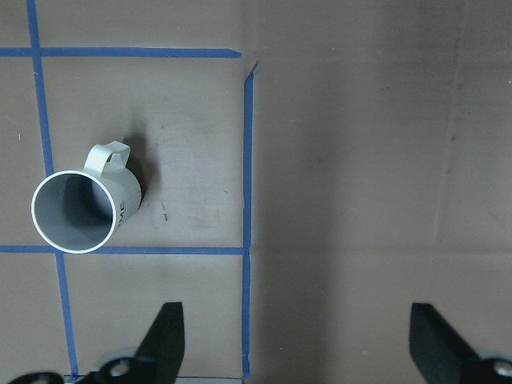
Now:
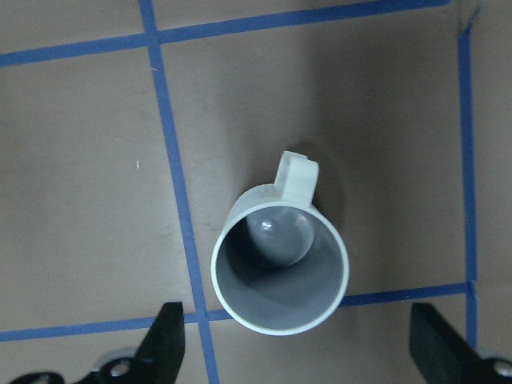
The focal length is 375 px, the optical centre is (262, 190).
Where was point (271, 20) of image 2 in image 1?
[118, 52]
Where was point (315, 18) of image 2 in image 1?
[147, 55]
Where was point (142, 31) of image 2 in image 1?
[29, 46]
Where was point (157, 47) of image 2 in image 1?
[39, 58]
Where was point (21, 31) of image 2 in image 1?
out of view
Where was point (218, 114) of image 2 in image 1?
[78, 109]
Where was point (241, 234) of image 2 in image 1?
[88, 195]
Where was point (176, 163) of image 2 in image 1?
[46, 139]
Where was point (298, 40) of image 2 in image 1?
[135, 68]
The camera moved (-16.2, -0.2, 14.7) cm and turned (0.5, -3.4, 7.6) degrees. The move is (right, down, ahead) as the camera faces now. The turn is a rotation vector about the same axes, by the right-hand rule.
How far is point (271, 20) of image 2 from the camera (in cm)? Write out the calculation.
Match in image 1: (118, 52)
Lens distortion: small
Without the rotation = (118, 52) rotated by (-0.5, 3.4, -7.6) degrees = (127, 77)
Shift in x = 127 - 271 = -144 px
Pixels from centre = 127 - 262 = -135 px
Depth = (focal length * move right - pixels from centre * move ahead) / shift = (375 * (-16.2) - (-135) * 14.7) / (-144) = (-6075 - (-1984.5)) / (-144) = -4090.5 / (-144) = 28.4 cm
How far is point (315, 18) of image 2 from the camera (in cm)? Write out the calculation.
Match in image 1: (147, 55)
Lens distortion: small
Without the rotation = (147, 55) rotated by (-0.5, 3.4, -7.6) degrees = (155, 76)
Shift in x = 155 - 315 = -160 px
Pixels from centre = 155 - 262 = -107 px
Depth = (focal length * move right - pixels from centre * move ahead) / shift = (375 * (-16.2) - (-107) * 14.7) / (-160) = (-6075 - (-1572.9)) / (-160) = -4502.1 / (-160) = 28.1 cm
